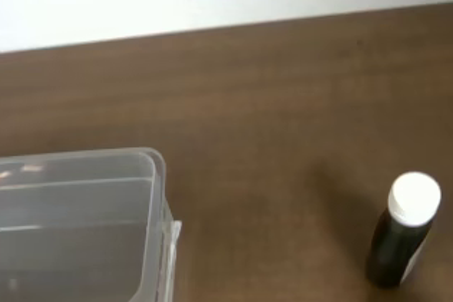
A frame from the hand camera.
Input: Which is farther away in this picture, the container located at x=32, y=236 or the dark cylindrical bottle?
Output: The container
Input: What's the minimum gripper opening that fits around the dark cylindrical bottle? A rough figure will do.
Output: 31 millimetres
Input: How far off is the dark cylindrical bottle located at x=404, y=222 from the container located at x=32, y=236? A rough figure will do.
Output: 338 millimetres
